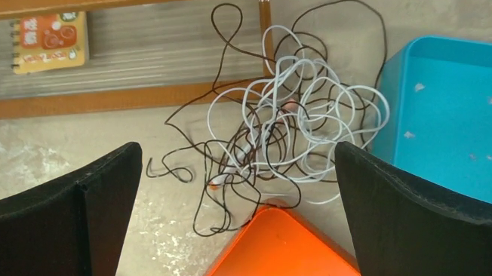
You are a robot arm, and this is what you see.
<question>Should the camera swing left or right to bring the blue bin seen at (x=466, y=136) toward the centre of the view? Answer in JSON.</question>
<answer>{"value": "right"}</answer>
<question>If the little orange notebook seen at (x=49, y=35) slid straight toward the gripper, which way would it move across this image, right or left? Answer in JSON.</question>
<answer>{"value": "right"}</answer>
